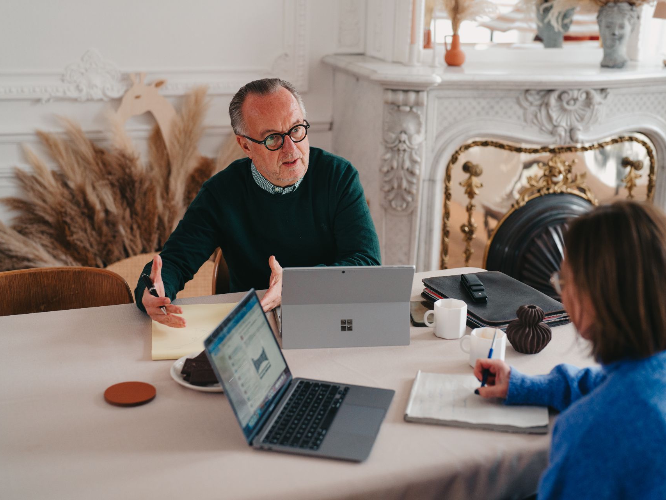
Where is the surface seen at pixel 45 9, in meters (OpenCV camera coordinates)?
(-1.22, -1.02, 2.86)

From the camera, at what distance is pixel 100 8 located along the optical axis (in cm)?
293

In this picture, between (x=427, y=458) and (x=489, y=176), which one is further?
(x=489, y=176)

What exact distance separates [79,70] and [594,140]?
235cm

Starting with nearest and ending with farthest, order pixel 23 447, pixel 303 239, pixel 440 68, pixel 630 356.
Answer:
1. pixel 630 356
2. pixel 23 447
3. pixel 303 239
4. pixel 440 68

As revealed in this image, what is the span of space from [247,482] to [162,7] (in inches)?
99.0

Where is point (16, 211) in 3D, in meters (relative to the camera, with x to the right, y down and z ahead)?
(-1.41, -0.17, 3.00)

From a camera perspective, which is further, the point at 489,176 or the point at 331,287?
the point at 489,176

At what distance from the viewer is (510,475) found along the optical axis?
112 centimetres

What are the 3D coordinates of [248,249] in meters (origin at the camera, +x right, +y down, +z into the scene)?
(-0.25, 0.00, 2.02)

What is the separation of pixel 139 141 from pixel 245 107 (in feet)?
4.57

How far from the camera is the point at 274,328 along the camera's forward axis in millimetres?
1592

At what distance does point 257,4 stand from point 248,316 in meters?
2.27

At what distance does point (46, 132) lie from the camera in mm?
2943

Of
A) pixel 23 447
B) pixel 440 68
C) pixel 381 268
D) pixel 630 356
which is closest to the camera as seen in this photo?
pixel 630 356

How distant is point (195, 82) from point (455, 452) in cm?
242

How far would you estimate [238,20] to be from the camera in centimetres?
311

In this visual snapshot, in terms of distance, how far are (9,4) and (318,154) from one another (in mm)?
1679

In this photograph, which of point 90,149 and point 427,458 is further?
point 90,149

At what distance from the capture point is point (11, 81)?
288 centimetres

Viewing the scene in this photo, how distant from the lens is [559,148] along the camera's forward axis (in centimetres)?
311

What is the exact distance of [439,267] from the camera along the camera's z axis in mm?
3220

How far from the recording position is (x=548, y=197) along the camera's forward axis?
126 inches
